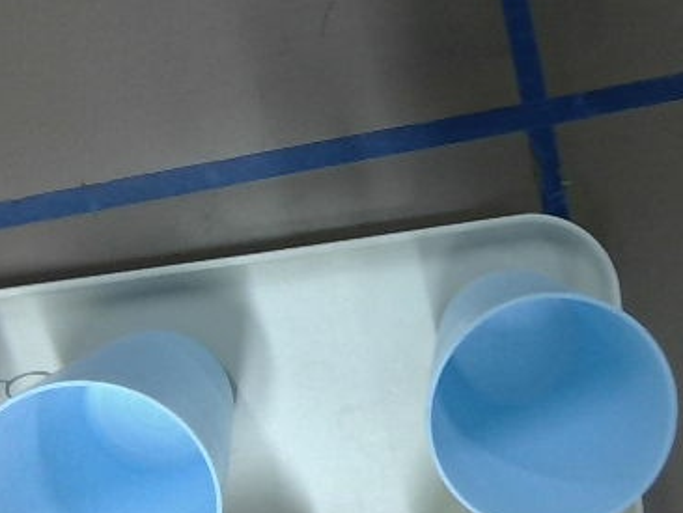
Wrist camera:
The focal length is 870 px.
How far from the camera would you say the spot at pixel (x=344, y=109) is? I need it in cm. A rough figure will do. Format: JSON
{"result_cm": 33}
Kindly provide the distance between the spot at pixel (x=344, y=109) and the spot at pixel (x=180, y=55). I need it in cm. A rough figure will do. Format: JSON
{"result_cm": 6}
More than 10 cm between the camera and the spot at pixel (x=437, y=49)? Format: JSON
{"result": true}
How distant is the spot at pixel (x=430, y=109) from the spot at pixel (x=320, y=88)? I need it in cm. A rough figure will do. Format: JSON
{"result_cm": 4}
